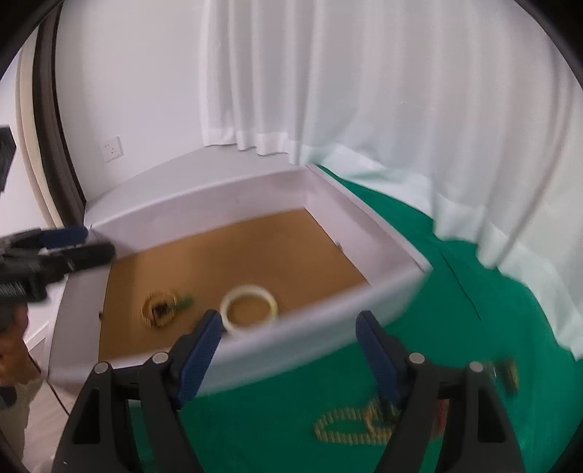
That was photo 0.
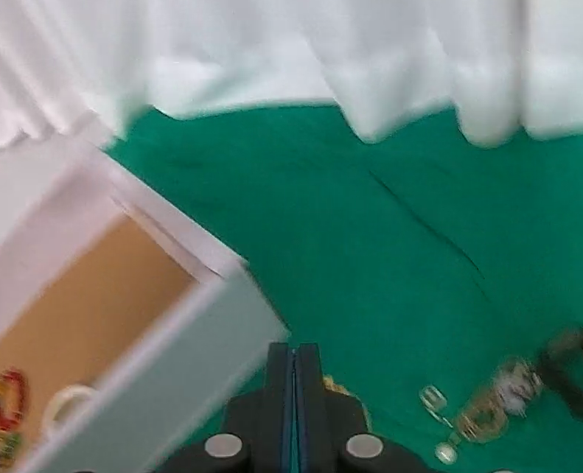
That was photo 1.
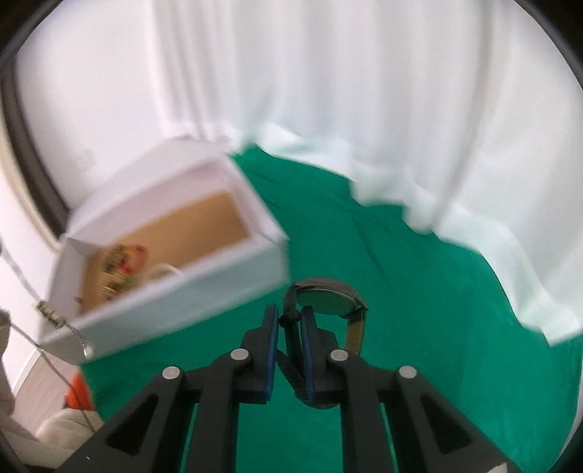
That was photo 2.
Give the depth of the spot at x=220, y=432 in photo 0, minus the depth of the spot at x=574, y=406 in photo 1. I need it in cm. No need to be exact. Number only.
-6

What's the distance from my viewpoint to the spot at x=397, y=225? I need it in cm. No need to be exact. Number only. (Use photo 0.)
42

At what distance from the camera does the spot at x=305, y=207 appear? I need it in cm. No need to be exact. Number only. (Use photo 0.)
47

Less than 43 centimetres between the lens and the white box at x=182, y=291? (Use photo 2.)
Yep.

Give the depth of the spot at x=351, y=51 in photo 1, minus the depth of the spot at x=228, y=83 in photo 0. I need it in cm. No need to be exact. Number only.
-27

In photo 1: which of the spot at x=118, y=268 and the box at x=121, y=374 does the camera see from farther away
spot at x=118, y=268

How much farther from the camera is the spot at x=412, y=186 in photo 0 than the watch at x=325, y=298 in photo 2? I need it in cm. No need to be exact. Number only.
30

